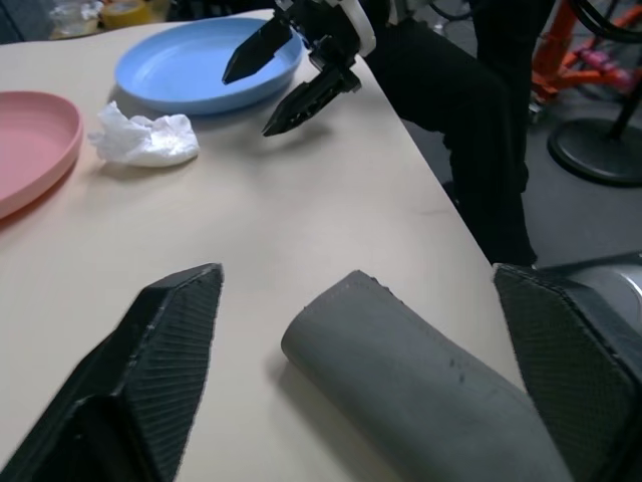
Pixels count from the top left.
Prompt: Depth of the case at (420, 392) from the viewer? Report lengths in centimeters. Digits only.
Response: 15.9

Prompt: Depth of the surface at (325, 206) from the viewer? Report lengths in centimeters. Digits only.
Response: 28.1

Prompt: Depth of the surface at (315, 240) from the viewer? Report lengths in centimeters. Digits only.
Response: 25.9

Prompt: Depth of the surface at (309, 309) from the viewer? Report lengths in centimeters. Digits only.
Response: 18.9

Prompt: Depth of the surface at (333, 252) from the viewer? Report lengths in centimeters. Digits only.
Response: 25.2

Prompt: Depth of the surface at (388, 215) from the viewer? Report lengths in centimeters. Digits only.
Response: 27.2

